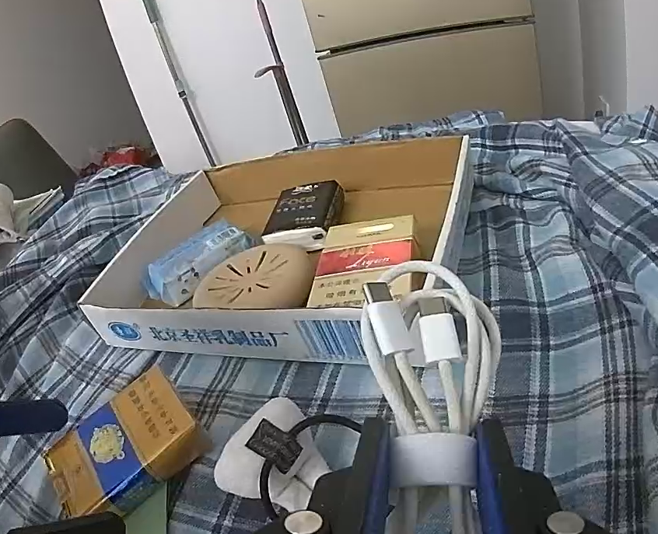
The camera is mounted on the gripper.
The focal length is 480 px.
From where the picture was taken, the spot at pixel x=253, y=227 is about 38.9cm away.
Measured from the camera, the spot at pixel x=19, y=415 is 20.5cm away.
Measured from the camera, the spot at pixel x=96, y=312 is 29.1cm away.
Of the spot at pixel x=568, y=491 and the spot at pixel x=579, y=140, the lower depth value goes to the spot at pixel x=568, y=491.
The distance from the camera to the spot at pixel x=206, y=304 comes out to 28.9cm.
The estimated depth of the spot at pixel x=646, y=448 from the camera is 14.1cm.
